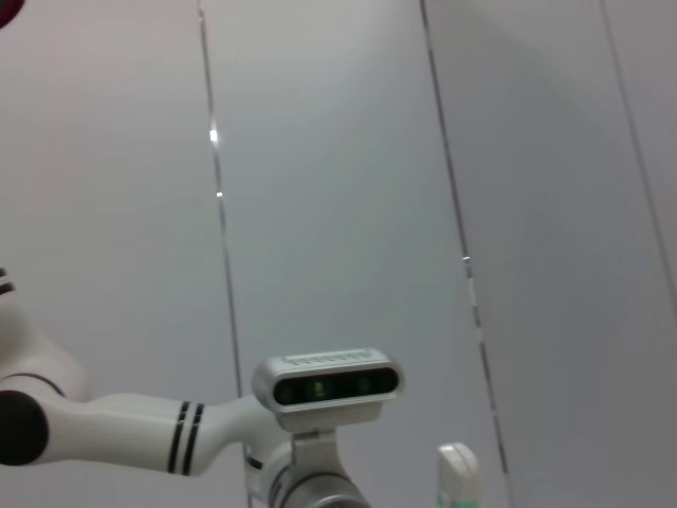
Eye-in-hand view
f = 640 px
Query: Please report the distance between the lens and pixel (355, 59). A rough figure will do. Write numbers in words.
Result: One hundred eight centimetres.
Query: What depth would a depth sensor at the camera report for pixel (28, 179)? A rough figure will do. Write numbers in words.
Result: Ninety centimetres.
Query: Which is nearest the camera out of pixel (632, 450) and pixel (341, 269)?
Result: Pixel (632, 450).
